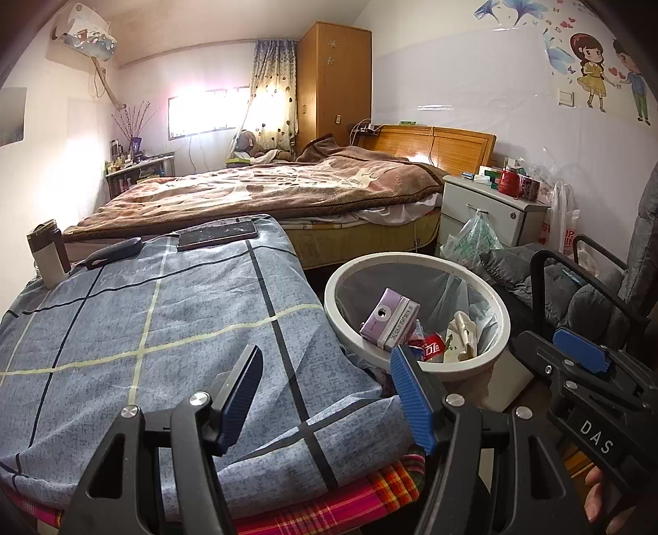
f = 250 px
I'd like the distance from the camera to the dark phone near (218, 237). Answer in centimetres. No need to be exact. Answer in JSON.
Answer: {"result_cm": 44}
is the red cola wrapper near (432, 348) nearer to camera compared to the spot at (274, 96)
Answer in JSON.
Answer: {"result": true}
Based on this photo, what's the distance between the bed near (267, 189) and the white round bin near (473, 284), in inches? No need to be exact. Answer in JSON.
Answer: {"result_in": 38}
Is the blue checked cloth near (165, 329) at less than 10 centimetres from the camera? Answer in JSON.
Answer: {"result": false}
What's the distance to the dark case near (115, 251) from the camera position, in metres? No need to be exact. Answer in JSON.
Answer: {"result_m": 0.37}
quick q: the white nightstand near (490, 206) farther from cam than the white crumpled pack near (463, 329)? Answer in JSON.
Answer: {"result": true}
